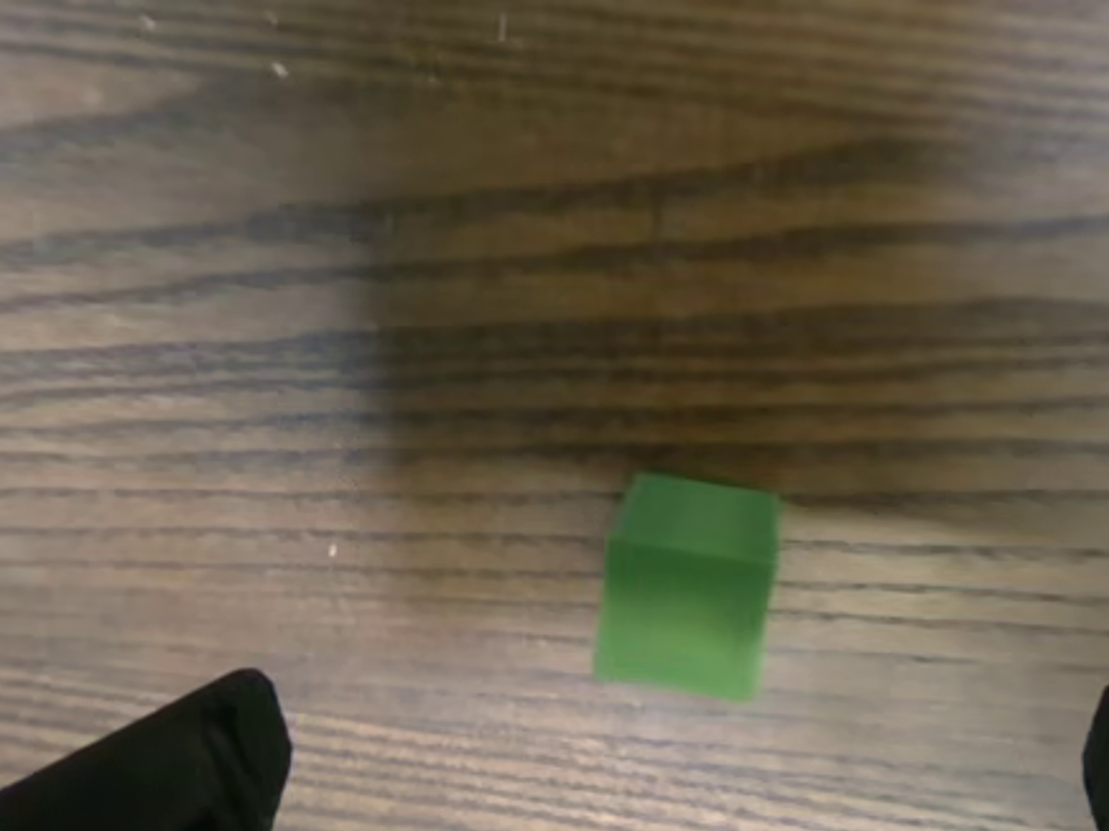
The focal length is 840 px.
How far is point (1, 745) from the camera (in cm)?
18.3
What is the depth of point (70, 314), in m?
0.148
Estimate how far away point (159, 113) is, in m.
0.134
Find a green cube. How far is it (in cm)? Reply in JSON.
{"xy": [687, 585], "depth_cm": 12.0}
